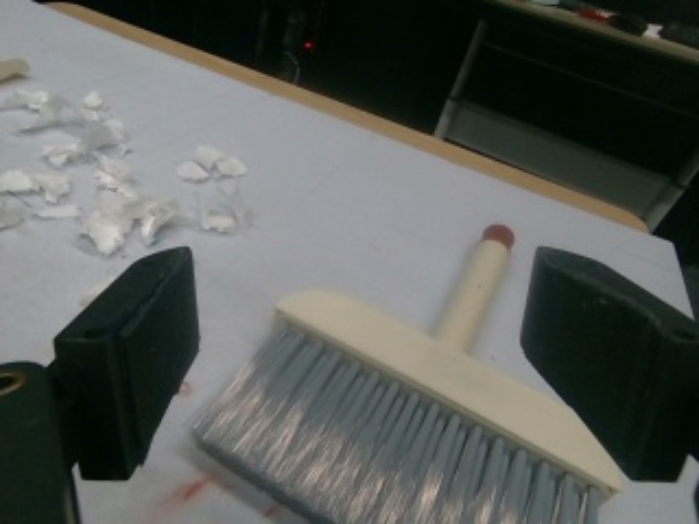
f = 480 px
Less than 20 inches from the camera: is that where the spot at column 5, row 116 is? Return JSON.
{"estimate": true}
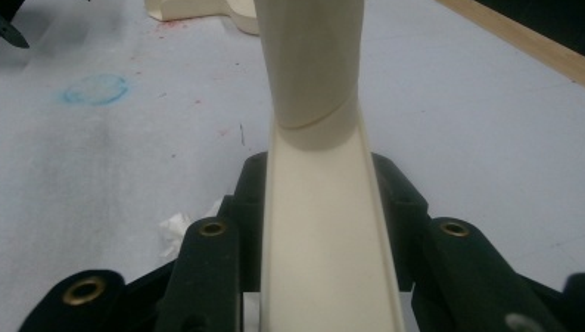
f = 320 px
Less than 8 inches from the camera: is that where the spot at column 332, row 182 is? Return JSON.
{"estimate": true}
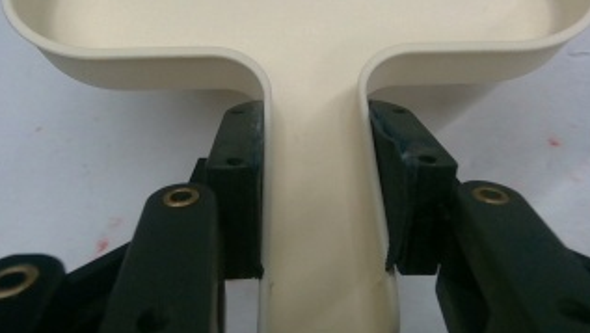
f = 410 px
Less than 7 inches from the camera: is that where the spot at column 207, row 82 is? Return JSON.
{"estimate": true}
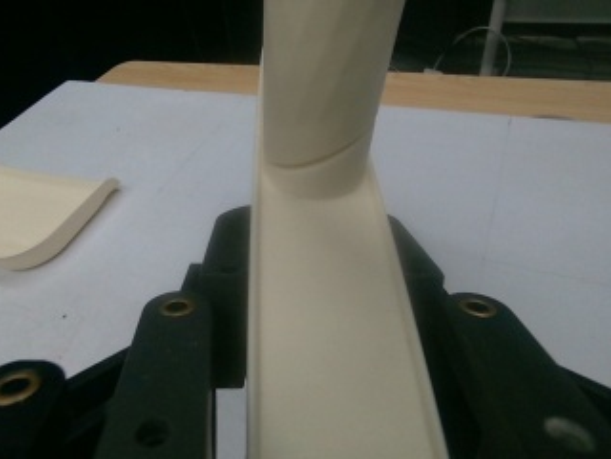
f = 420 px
Less than 40 inches from the camera: is that where the spot at column 207, row 109 is? Return JSON.
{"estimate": true}
